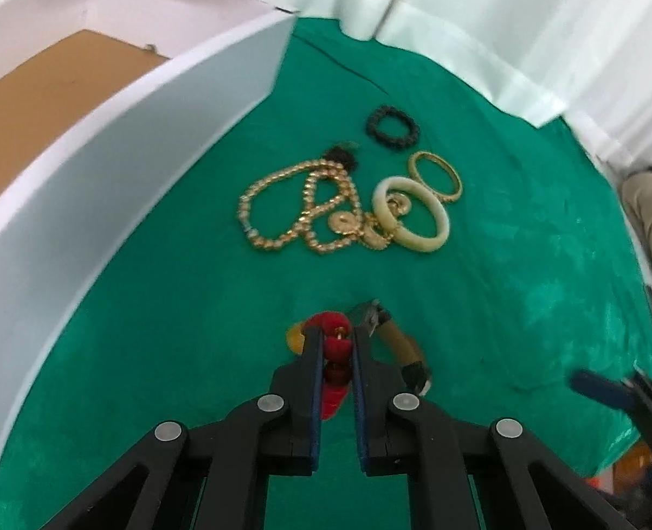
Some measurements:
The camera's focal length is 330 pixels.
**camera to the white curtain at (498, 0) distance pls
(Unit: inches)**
15.3 in

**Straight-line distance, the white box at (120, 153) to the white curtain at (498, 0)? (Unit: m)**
0.626 m

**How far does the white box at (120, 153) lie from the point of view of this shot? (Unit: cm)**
14.0 cm

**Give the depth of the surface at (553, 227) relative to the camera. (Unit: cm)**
38.3 cm

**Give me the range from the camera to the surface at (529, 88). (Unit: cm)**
49.2 cm

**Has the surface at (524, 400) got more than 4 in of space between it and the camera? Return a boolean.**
True

